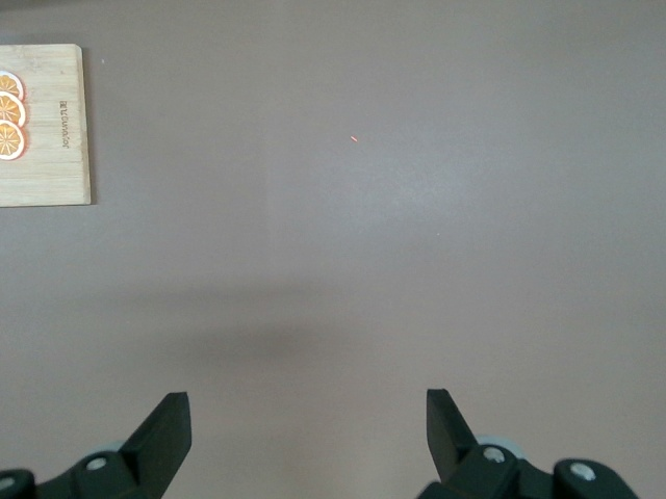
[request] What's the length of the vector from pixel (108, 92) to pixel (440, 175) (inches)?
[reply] It's about 20.7 inches.
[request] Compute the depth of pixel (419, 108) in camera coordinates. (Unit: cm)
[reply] About 61.1 centimetres from the camera.
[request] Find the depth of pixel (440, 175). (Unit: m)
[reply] Maybe 0.618 metres.
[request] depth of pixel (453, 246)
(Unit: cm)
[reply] It's 62.5 centimetres away.
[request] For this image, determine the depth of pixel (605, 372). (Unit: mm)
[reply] Around 637 millimetres.
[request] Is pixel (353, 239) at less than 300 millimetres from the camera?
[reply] nope
